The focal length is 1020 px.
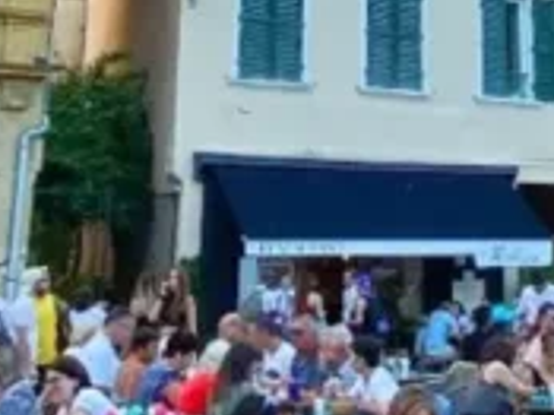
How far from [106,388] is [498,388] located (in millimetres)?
3037

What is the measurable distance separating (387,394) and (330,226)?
561 cm

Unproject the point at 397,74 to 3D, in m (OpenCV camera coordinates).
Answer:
(1.84, -1.98, 15.09)

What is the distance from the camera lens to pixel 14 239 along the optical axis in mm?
13071

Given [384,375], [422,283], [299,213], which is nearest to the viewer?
[384,375]

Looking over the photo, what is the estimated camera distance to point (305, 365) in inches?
349

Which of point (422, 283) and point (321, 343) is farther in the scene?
point (422, 283)

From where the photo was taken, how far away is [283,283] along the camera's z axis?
14.0 m

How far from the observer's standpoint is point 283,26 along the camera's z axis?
47.8 ft

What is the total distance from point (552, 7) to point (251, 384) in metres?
11.2

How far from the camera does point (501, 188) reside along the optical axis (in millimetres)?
14895

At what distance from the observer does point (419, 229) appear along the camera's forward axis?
13673 millimetres

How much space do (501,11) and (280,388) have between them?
9965mm

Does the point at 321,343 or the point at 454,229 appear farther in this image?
the point at 454,229

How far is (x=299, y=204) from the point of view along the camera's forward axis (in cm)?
1346

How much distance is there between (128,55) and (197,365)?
31.3ft

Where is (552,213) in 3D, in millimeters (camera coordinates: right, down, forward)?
(5045, 118, 18014)

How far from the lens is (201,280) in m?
13.4

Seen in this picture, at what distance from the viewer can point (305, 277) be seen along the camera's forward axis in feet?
50.5

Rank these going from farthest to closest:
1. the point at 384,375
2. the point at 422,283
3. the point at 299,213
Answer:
the point at 422,283 > the point at 299,213 > the point at 384,375

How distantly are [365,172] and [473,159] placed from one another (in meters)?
1.81

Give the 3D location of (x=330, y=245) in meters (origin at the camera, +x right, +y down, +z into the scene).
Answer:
(0.74, 0.48, 13.01)

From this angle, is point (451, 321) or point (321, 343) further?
point (451, 321)
